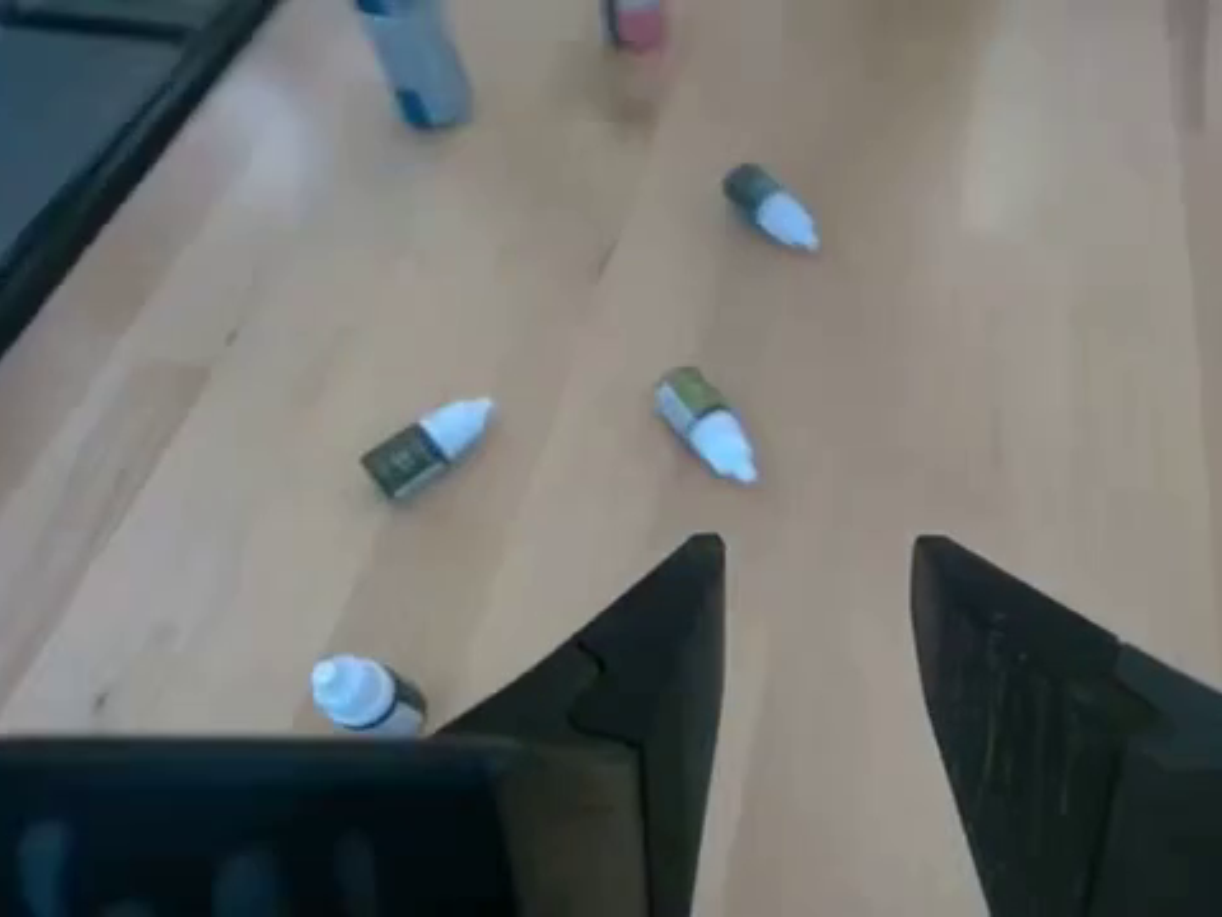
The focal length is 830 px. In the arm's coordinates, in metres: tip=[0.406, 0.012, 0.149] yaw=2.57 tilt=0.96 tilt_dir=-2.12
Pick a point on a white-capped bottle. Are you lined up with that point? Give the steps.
White-capped bottle: at (365, 696)
Going straight down, the gripper lands at: (787, 821)
Offset right in the image ≈ -0.113 m
Offset up in the image ≈ 0.025 m
Image right, in the arm's axes = (cos(yaw), sin(yaw)) = (cos(2.57), sin(2.57)) = (-0.841, 0.541)
Image up, in the arm's axes = (-sin(yaw), cos(yaw)) = (-0.541, -0.841)
Move = offset right · image right + offset up · image up = -0.113 · (-0.841, 0.541) + 0.025 · (-0.541, -0.841) = (0.082, -0.082) m
New position = tip + move = (0.406, 0.012) + (0.082, -0.082) = (0.488, -0.070) m
Distance to move = √(0.082² + (-0.082)²) = 0.116 m
Lined up (within 0.02 m)? 0.116 ≥ 0.02, so no
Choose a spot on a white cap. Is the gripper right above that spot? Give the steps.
White cap: at (454, 424)
Going straight down, the gripper lands at: (787, 821)
Offset right in the image ≈ -0.113 m
Offset up in the image ≈ 0.124 m
Image right, in the arm's axes = (cos(yaw), sin(yaw)) = (cos(2.57), sin(2.57)) = (-0.841, 0.541)
Image up, in the arm's axes = (-sin(yaw), cos(yaw)) = (-0.541, -0.841)
Move = offset right · image right + offset up · image up = -0.113 · (-0.841, 0.541) + 0.124 · (-0.541, -0.841) = (0.028, -0.165) m
New position = tip + move = (0.406, 0.012) + (0.028, -0.165) = (0.434, -0.153) m
Distance to move = √(0.028² + (-0.165)²) = 0.167 m
Lined up (within 0.02 m)? 0.167 ≥ 0.02, so no
